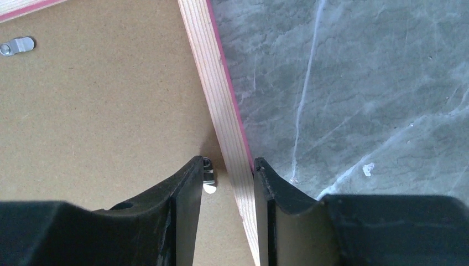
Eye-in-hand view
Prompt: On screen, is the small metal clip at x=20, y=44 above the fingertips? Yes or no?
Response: yes

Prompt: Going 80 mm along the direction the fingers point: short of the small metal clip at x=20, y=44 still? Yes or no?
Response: no

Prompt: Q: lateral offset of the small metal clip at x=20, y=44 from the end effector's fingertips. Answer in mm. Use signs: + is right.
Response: -132

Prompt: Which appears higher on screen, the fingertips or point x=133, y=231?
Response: the fingertips

